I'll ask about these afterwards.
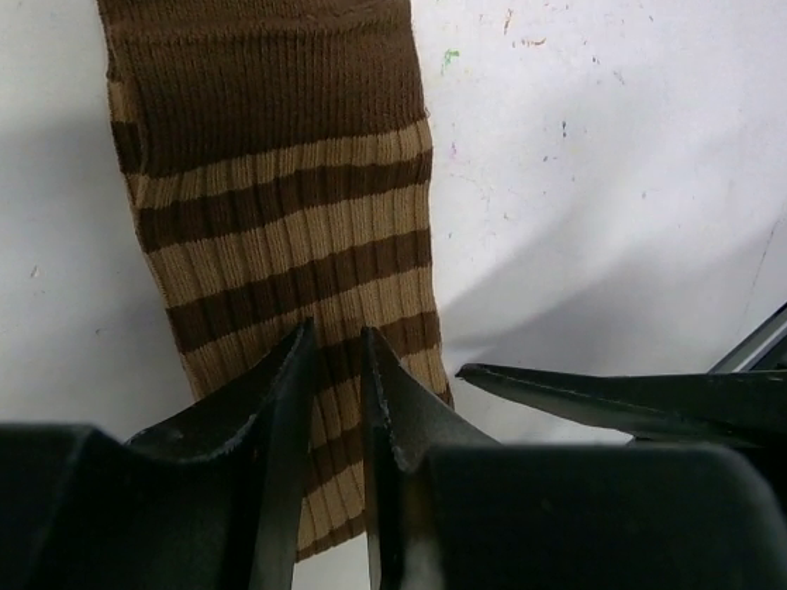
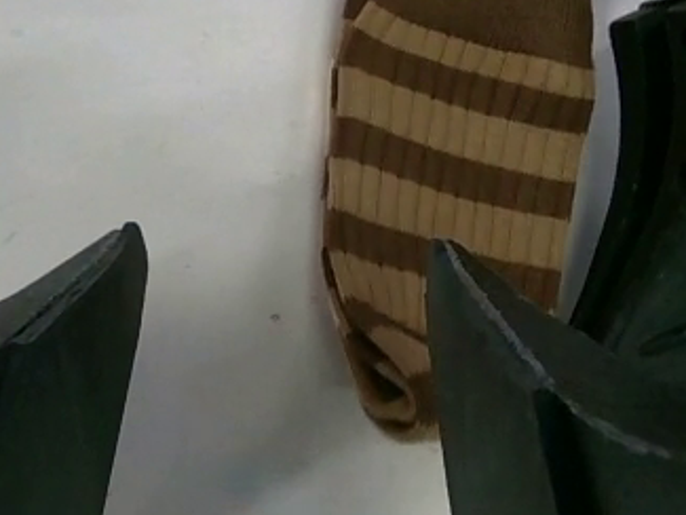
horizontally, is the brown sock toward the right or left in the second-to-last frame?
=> left
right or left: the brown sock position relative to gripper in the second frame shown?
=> right
